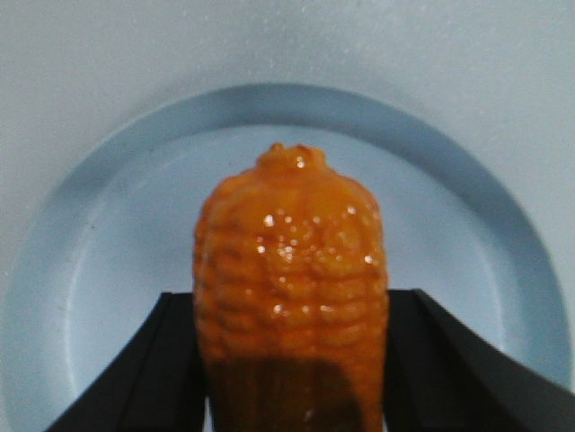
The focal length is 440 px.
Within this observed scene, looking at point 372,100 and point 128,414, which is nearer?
point 128,414

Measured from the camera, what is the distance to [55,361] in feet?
0.526

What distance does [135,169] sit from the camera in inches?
6.24

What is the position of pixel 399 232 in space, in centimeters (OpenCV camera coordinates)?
(4.1, 1.0, 16.0)

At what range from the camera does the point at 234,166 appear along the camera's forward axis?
159 mm

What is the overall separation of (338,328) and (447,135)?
0.291 feet

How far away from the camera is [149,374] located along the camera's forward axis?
0.266 feet

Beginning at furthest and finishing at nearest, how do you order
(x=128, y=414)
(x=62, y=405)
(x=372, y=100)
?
1. (x=62, y=405)
2. (x=372, y=100)
3. (x=128, y=414)

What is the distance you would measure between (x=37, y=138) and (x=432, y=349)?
14.6 centimetres

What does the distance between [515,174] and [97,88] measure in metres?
0.151

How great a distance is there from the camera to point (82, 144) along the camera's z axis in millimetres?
159

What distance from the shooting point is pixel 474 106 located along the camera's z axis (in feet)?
0.515

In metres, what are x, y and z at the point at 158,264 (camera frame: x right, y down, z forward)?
(-0.045, 0.021, 0.160)

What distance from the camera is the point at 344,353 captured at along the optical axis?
85 mm

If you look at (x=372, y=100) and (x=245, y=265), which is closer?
(x=245, y=265)

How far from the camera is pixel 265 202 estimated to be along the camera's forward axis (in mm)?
86

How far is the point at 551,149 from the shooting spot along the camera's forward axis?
15.8cm

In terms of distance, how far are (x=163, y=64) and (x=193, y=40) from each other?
0.044ft

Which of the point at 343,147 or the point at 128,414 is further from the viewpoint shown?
the point at 343,147

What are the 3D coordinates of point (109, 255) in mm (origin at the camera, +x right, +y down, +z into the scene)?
(-63, 18, 160)

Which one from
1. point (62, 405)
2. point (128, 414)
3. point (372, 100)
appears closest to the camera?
point (128, 414)

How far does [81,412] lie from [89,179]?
0.104 m

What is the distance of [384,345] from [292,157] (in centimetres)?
4.4
